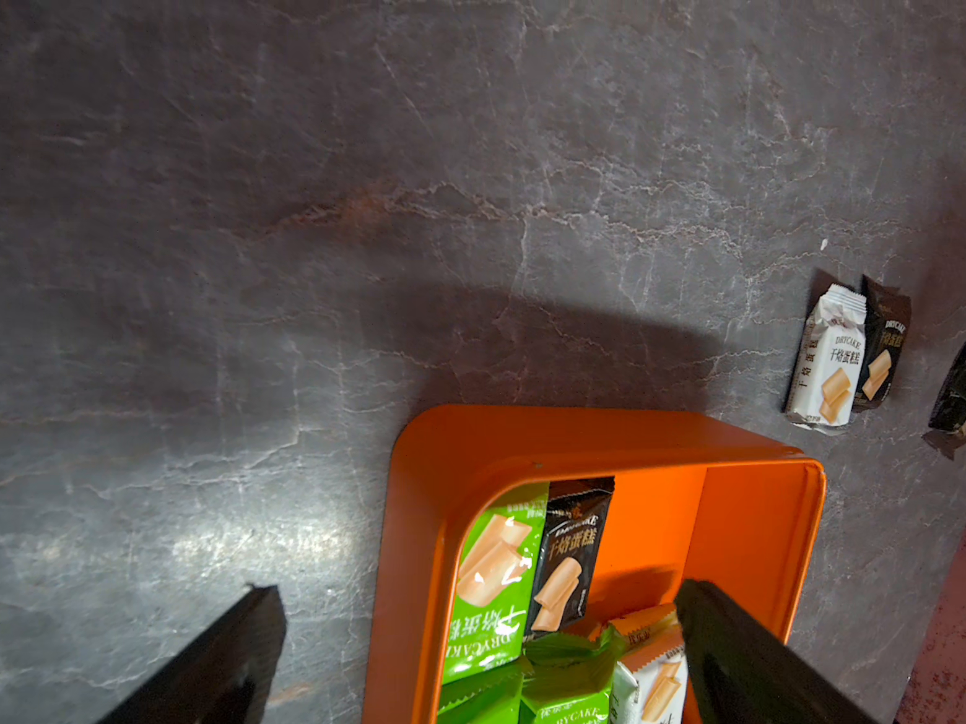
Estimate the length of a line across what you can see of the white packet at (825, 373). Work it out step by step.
Physical size: about 8.5 cm
Edge pixels: (813, 428), (846, 287)
Size in pixels = sqrt((846 - 813)^2 + (428 - 287)^2) = 145 px
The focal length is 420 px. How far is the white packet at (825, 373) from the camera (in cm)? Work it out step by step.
Distance from the camera = focal length * physical size / size in pixels = 420 * 8.5 / 145 = 24.6 cm
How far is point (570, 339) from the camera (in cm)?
18.4
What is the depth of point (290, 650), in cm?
15.5
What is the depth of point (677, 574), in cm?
24.9
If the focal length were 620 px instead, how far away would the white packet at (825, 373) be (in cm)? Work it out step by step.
Distance from the camera = focal length * physical size / size in pixels = 620 * 8.5 / 145 = 36.3 cm
